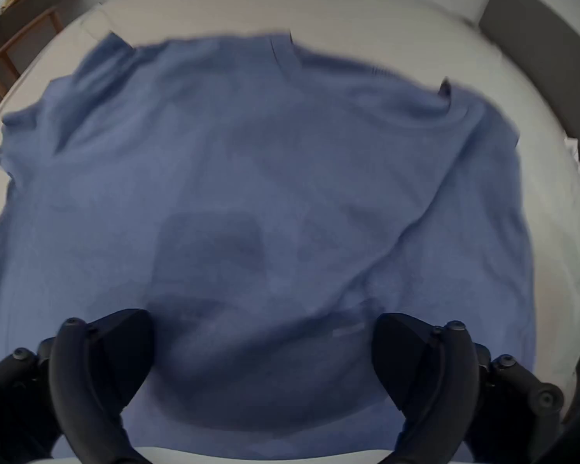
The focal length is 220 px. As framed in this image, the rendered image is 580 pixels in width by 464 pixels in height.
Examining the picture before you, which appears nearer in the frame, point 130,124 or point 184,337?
point 184,337

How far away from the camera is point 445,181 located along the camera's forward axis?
16.2cm

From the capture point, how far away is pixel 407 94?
146 millimetres

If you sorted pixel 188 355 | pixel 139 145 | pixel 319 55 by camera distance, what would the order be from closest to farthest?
pixel 188 355 → pixel 139 145 → pixel 319 55

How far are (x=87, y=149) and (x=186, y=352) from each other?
158 mm

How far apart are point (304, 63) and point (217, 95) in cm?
8.3

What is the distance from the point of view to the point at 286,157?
115mm

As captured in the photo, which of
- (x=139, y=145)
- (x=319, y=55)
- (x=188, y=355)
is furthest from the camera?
(x=319, y=55)

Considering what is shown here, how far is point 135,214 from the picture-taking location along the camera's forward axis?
122mm

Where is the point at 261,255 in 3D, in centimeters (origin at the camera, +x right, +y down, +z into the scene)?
(-1.7, 1.4, 13.1)

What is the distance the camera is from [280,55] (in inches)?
5.86

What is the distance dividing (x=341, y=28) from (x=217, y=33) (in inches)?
5.88

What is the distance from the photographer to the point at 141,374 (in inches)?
3.29

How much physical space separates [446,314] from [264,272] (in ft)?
0.458

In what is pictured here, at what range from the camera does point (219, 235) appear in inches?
5.09

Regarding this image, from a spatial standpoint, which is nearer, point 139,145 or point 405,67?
point 139,145

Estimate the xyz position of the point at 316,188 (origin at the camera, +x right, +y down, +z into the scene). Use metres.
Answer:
(0.018, -0.028, 0.141)

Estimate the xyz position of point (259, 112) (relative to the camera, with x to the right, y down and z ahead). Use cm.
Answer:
(-1.7, -7.3, 12.1)

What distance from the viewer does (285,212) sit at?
137 millimetres

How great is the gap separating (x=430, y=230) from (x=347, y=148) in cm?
9.6

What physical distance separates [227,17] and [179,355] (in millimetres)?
341

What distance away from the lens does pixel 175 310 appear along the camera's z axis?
0.113 metres

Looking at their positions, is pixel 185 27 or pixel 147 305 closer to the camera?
pixel 147 305
